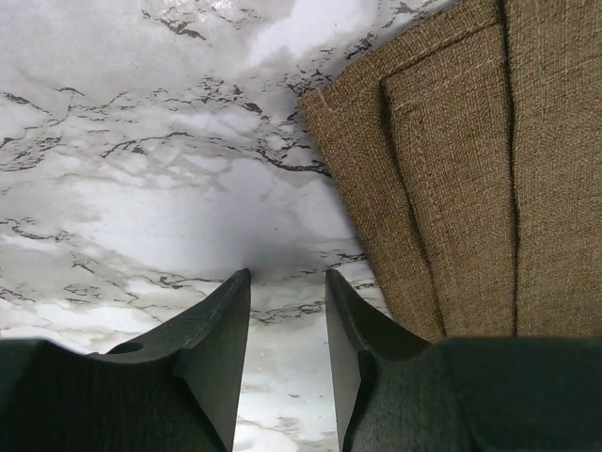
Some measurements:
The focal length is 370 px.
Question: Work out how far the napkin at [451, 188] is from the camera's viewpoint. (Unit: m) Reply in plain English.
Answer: The camera is separated from the napkin at [451, 188] by 0.130 m.

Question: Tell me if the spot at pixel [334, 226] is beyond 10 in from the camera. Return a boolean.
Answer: false

